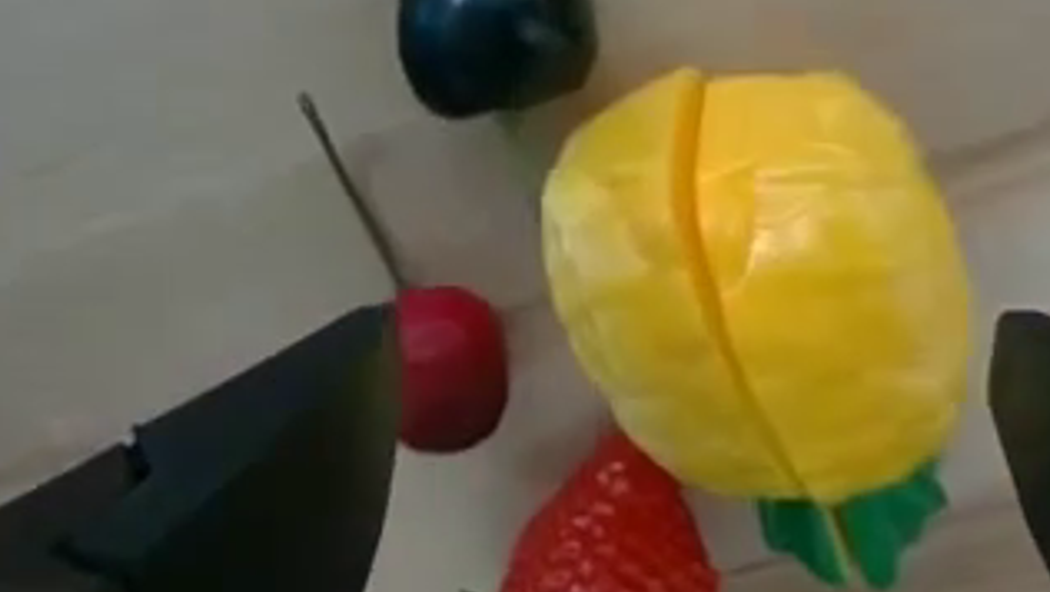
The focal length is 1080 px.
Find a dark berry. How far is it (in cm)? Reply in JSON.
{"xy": [496, 21], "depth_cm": 12.9}
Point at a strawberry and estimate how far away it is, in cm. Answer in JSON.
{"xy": [609, 577], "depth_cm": 14.8}
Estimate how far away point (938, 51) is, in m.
0.150
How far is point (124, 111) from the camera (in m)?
0.149
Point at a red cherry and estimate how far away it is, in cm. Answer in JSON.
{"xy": [446, 367], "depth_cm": 14.2}
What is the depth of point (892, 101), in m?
0.152
